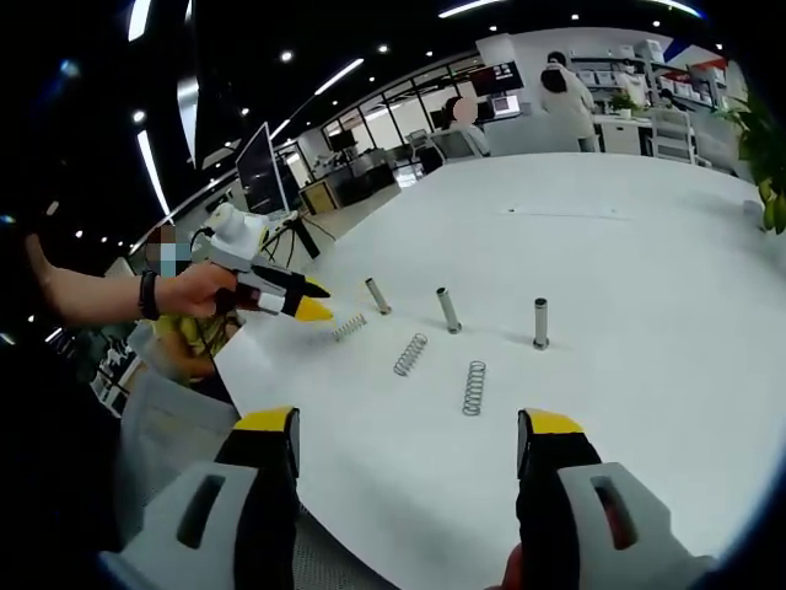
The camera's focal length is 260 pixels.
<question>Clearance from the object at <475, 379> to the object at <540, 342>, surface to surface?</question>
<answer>0.05 m</answer>
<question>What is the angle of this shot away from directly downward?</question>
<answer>57 deg</answer>
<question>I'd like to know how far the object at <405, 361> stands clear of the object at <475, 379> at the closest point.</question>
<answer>0.06 m</answer>
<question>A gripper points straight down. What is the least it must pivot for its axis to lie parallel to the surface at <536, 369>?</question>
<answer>90 deg</answer>
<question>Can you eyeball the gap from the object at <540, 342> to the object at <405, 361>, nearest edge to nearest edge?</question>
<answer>0.12 m</answer>
